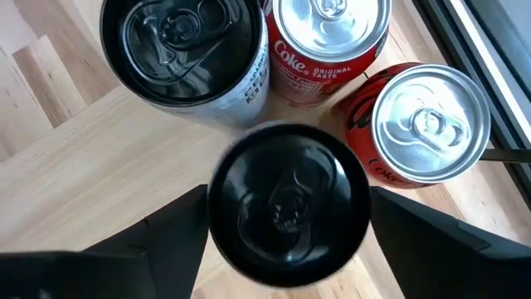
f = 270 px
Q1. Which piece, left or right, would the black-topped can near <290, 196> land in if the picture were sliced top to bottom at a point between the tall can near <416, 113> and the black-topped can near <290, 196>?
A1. Left

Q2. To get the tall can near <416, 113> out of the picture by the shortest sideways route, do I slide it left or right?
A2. Right

